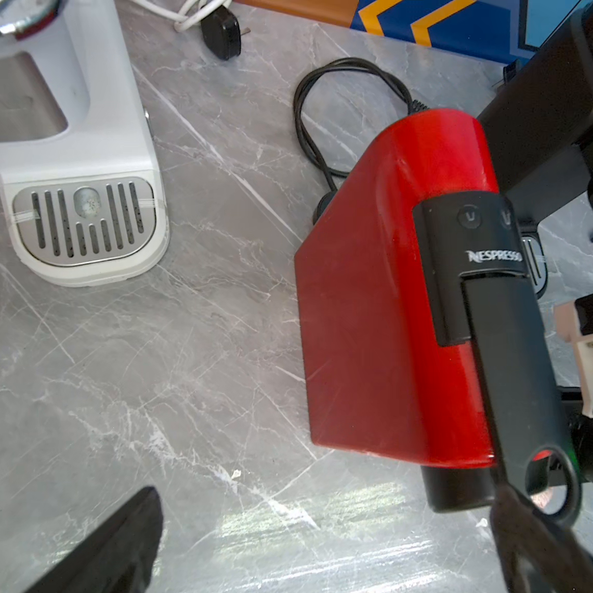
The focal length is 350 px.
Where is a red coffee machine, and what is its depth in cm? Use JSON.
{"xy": [432, 388], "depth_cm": 16.6}
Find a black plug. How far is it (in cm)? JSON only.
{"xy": [221, 27], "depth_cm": 36.7}
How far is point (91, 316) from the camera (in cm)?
29.4
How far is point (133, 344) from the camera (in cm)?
29.8
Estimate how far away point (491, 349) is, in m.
0.16
